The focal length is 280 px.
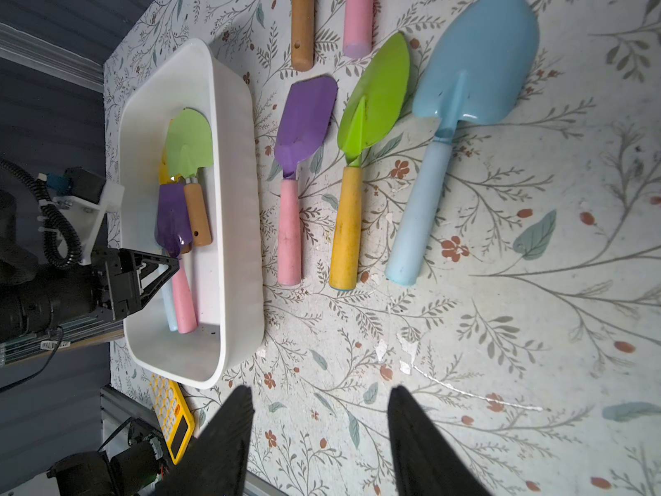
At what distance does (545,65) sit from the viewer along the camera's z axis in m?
0.18

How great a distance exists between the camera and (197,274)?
40.8cm

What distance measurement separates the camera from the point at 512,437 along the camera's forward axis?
7.82 inches

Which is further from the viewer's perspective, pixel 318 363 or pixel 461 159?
pixel 318 363

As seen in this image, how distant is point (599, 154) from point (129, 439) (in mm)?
767

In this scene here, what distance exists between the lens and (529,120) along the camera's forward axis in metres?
0.19

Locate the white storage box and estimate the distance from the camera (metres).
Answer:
(238,214), 0.290 metres

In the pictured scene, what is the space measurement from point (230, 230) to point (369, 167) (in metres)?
0.15

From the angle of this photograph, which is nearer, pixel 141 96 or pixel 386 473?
pixel 386 473

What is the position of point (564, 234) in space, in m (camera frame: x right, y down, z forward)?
(0.148, -0.008, 0.181)

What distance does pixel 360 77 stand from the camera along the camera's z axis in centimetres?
25.9

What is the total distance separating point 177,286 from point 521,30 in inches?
17.19

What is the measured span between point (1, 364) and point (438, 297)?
659mm

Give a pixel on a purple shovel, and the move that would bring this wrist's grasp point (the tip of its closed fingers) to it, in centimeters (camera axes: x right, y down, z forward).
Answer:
[172, 219], offset (-21.7, -8.6, 28.3)

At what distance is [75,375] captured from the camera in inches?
24.34

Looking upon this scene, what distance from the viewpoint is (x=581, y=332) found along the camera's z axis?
0.581 feet

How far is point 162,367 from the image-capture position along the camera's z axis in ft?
1.11

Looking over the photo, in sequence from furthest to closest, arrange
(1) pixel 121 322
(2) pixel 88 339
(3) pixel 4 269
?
(1) pixel 121 322 > (2) pixel 88 339 > (3) pixel 4 269

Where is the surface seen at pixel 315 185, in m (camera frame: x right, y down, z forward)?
(-0.016, -0.061, 0.291)
